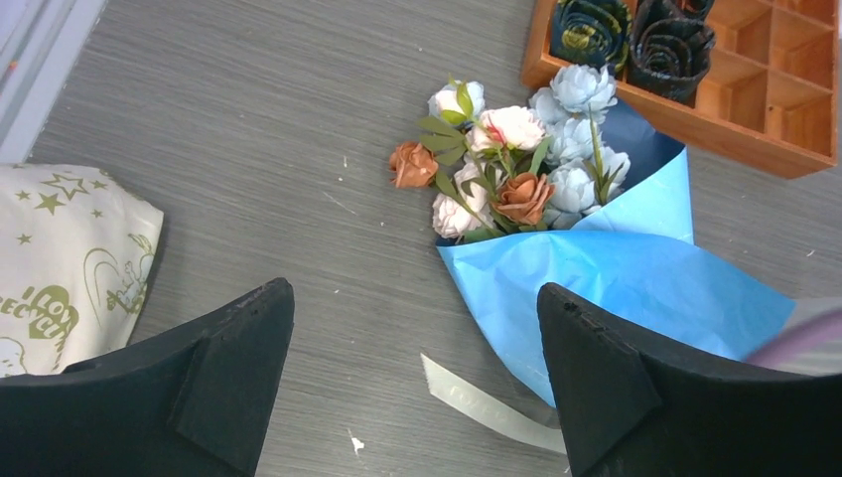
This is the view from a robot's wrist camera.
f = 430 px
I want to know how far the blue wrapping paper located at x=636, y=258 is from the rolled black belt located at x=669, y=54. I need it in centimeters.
About 24.4 centimetres

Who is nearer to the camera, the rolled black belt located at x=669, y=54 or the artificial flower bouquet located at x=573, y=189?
The artificial flower bouquet

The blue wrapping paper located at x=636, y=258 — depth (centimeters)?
About 34.8 centimetres

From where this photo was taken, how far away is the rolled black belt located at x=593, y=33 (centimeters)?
About 42.4 centimetres

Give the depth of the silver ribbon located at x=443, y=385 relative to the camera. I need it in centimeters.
About 37.7 centimetres

